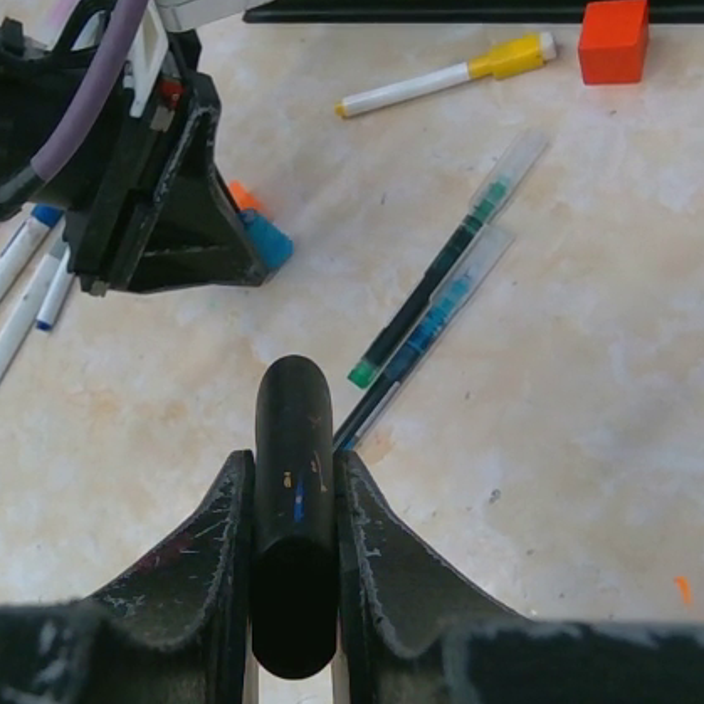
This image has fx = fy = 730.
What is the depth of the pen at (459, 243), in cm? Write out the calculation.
Physical size ≈ 14.1 cm
Opposite edges: (357, 386), (538, 133)
Apparent size = √((538 - 357)² + (386 - 133)²) = 311 px
Depth = focal length × physical size / apparent size = 730 × 14.1 / 311 = 33.1 cm
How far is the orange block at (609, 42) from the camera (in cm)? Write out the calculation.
Physical size ≈ 2.8 cm
Opposite edges: (578, 42), (647, 42)
Apparent size = 647 - 578 = 69 px
Depth = focal length × physical size / apparent size = 730 × 2.8 / 69 = 29.6 cm
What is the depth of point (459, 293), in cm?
32.1
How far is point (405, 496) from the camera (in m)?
0.31
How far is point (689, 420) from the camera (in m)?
0.27
